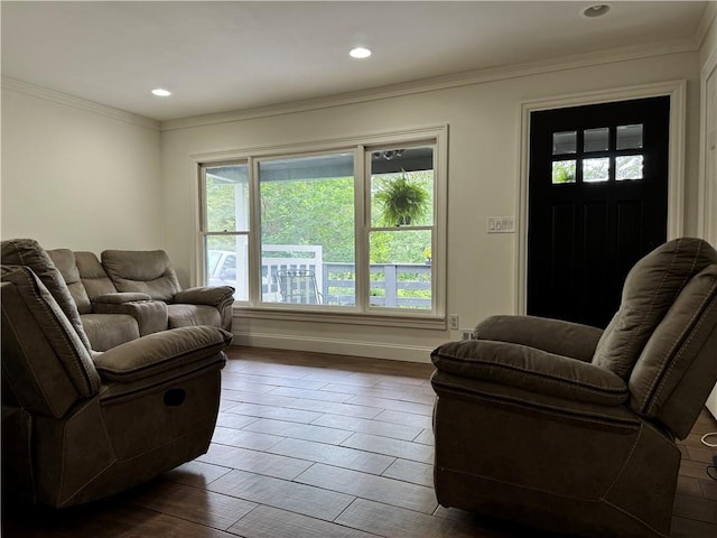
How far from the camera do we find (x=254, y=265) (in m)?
5.06

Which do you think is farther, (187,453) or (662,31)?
(662,31)

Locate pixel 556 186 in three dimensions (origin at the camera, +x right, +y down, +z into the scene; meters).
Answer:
(1.55, -0.64, 3.71)

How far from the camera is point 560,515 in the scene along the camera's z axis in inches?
59.4

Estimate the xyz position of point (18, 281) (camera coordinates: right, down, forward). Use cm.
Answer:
(-107, 4, 149)

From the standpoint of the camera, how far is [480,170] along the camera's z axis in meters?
3.97

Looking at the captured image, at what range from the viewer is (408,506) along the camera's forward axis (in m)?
1.81

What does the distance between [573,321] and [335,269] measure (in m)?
2.19

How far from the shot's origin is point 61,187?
4449 mm

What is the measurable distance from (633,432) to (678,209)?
256 centimetres

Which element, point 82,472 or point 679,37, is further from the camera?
point 679,37

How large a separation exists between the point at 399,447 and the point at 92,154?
424 centimetres

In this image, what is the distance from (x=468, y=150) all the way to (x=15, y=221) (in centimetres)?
392

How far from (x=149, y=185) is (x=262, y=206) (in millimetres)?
1405

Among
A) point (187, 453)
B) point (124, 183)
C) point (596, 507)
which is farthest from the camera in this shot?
point (124, 183)

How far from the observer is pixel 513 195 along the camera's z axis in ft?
12.6

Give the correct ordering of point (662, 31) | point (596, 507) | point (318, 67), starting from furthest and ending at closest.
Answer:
point (318, 67) → point (662, 31) → point (596, 507)

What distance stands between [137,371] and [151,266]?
11.0ft

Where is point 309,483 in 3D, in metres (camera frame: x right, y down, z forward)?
(-0.20, 0.90, 1.99)

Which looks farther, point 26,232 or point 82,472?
point 26,232

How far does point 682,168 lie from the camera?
130 inches

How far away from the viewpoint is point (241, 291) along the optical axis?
5.18 m

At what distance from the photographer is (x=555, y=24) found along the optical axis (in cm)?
308
